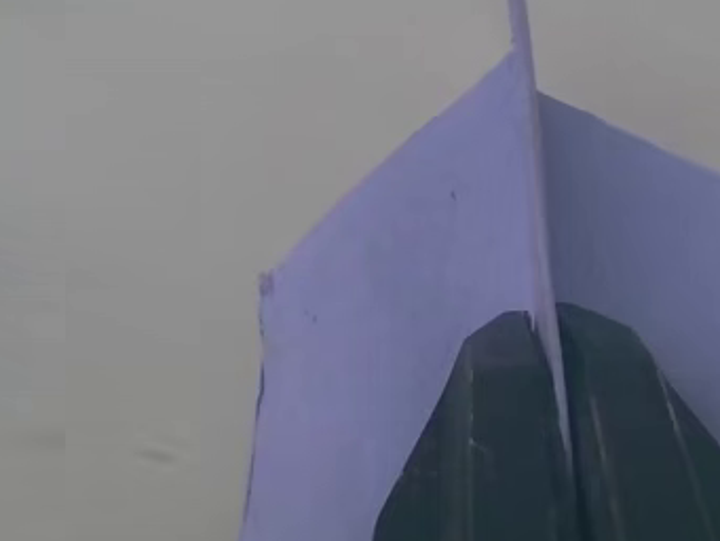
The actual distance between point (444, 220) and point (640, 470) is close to 2.2 inches.
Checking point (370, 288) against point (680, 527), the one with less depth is point (680, 527).
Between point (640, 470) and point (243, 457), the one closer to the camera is point (640, 470).
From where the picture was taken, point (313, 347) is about 4.7 inches away.
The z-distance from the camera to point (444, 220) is 4.5 inches.
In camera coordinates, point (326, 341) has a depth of 4.7 inches.
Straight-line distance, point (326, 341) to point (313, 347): 0.1 inches.
